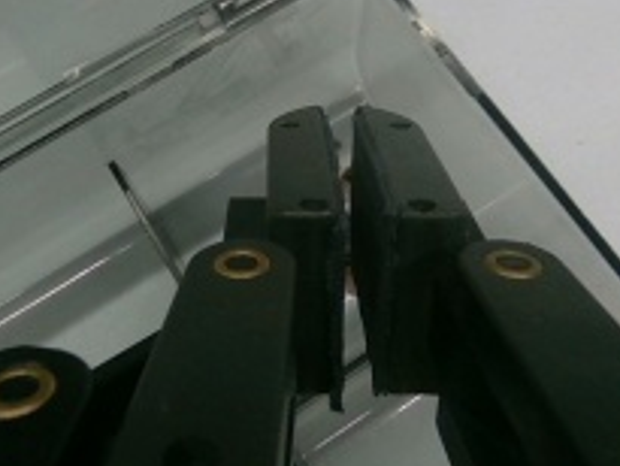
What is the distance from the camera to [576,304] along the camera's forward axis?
7.1 centimetres

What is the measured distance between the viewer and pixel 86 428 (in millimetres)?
61

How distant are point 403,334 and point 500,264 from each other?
0.02m

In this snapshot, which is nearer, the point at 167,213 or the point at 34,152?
the point at 34,152

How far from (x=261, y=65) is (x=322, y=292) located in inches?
2.76

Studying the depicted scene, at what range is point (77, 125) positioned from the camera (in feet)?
0.38

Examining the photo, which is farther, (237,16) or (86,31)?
(86,31)

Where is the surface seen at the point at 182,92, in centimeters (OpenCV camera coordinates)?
(-2.5, -2.7, 12.6)

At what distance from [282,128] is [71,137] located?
0.04 metres

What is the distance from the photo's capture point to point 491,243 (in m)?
0.08

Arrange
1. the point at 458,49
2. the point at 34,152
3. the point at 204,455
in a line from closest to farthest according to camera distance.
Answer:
the point at 204,455 → the point at 34,152 → the point at 458,49

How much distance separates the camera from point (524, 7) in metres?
0.17

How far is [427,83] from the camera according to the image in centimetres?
12.9

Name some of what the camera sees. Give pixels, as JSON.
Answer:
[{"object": "smoky clear plastic box", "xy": [104, 225]}]

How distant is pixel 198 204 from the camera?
156 millimetres

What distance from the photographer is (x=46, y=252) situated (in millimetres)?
152

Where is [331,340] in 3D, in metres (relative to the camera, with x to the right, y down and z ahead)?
(0.003, 0.014, 0.089)

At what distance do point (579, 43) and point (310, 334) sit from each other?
125 mm
